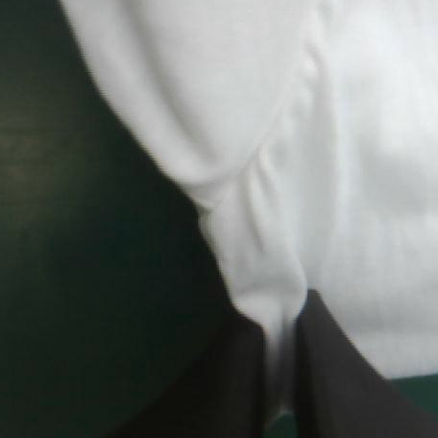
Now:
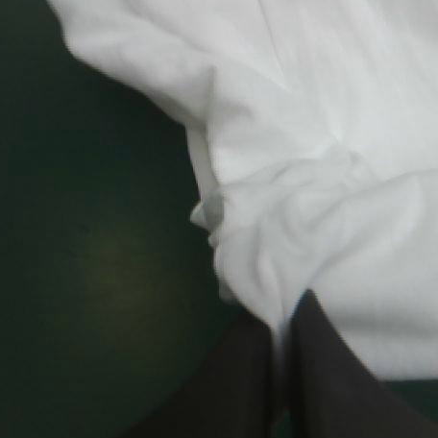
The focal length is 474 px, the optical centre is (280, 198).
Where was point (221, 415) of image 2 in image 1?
on the gripper
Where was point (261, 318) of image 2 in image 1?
on the gripper
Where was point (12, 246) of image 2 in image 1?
out of view
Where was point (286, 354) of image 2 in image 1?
on the gripper
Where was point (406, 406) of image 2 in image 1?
on the gripper
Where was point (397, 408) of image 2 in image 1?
on the gripper
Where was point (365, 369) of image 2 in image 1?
on the gripper
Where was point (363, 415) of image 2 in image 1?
on the gripper
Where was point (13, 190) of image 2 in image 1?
out of view
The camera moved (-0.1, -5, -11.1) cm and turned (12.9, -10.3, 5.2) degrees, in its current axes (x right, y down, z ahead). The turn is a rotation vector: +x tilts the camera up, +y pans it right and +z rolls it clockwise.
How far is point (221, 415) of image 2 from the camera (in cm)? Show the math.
Same point in image 1: it moves with the camera, so can't triangulate
Depth ≈ 6.7 cm
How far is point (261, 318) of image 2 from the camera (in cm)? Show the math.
Same point in image 1: it moves with the camera, so can't triangulate
Depth ≈ 9.8 cm
